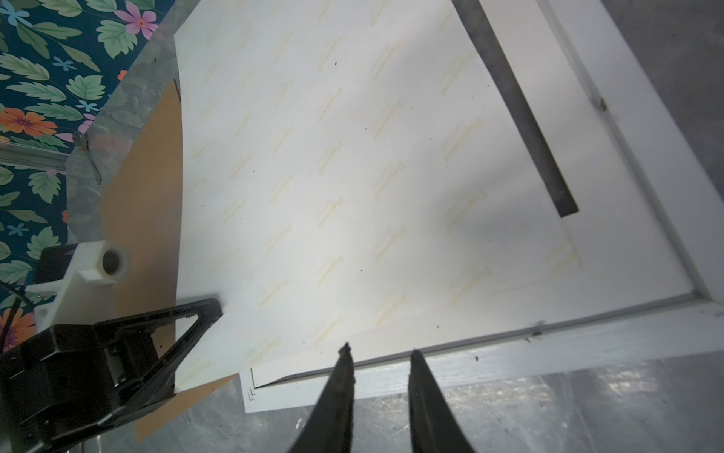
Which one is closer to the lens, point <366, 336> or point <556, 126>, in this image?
Point <556, 126>
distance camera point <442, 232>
15.8 centimetres
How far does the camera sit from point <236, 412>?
27.5 centimetres
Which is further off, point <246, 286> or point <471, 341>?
Point <246, 286>
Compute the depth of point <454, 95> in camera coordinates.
16.0 centimetres
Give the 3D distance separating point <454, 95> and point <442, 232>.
8.1 centimetres
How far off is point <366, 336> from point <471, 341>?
6.9 centimetres
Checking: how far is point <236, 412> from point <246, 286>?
15.5 centimetres
